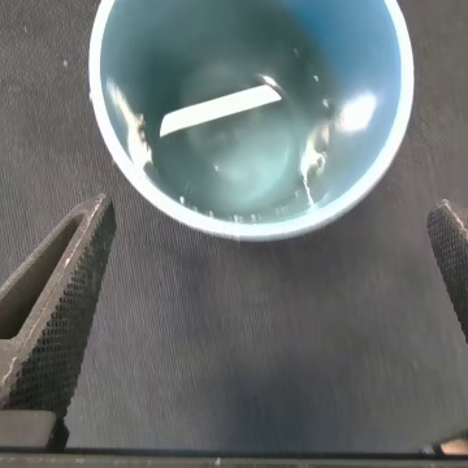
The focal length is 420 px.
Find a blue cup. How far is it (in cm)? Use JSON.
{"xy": [254, 90], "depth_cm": 18.4}
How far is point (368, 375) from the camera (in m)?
0.195
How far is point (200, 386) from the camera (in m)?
0.192
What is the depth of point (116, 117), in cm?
9.7
